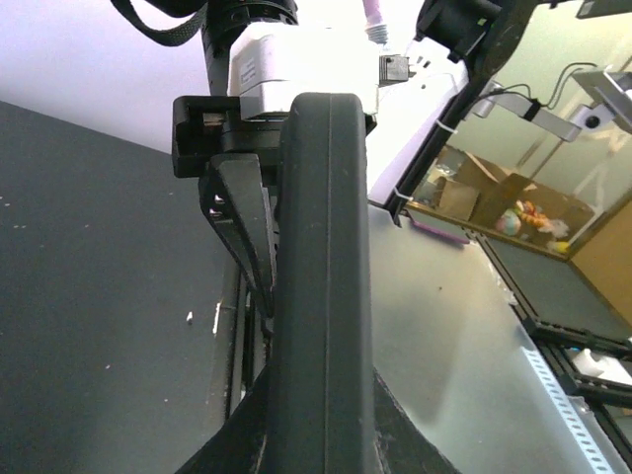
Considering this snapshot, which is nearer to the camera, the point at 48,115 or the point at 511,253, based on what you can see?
the point at 48,115

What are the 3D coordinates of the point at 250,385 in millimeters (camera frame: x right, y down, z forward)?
(-67, 147, 391)

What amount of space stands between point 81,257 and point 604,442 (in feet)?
2.421

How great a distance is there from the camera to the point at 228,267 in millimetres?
510

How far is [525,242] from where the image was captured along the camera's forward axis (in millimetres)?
3420

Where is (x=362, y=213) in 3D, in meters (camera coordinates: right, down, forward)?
(0.009, -0.005, 0.073)

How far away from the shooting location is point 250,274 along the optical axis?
19.6cm

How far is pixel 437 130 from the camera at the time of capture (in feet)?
2.435

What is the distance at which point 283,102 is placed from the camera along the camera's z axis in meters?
0.121

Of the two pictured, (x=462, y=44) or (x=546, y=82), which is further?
(x=546, y=82)

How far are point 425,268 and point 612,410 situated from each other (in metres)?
0.372

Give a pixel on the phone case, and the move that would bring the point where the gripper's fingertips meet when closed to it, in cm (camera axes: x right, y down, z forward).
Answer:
[321, 297], offset (0.0, -2.3, -3.0)

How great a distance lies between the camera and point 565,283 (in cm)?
312.6

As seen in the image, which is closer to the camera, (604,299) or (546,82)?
(546,82)

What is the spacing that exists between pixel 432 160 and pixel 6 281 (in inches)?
27.24

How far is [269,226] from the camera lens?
0.183 metres

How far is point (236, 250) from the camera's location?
0.203 metres

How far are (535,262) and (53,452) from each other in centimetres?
357.3
